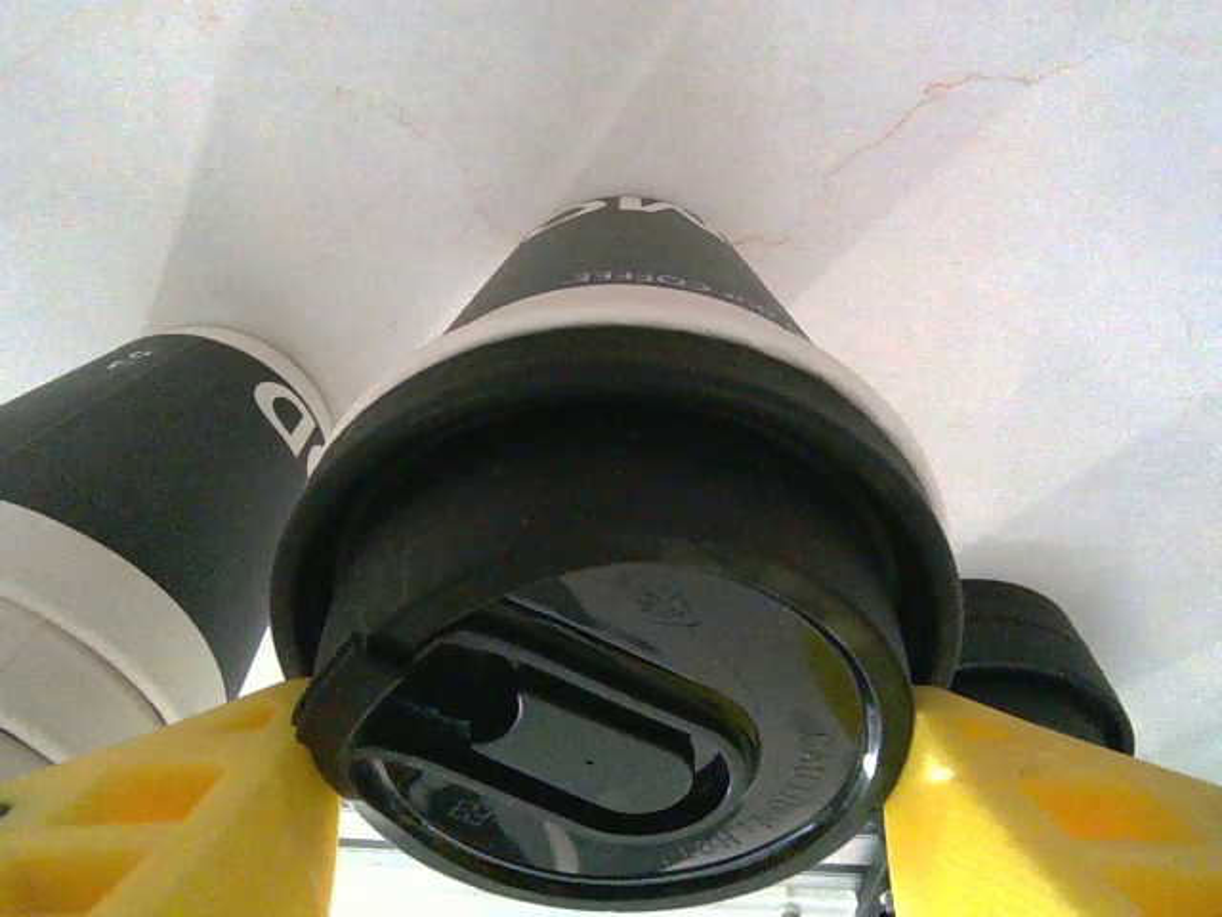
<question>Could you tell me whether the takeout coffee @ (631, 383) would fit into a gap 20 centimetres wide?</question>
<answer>yes</answer>
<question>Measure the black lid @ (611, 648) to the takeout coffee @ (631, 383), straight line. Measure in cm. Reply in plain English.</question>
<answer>Close to 2.8 centimetres.</answer>
